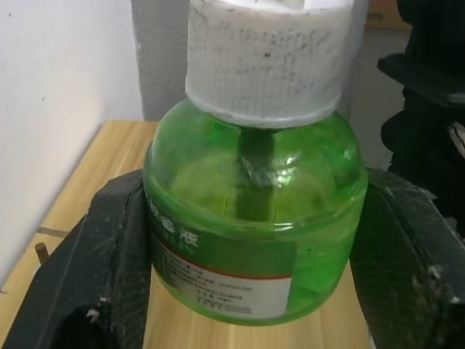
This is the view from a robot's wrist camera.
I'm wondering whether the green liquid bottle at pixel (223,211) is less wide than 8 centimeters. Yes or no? Yes.
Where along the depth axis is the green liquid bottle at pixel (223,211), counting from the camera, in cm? 6.7
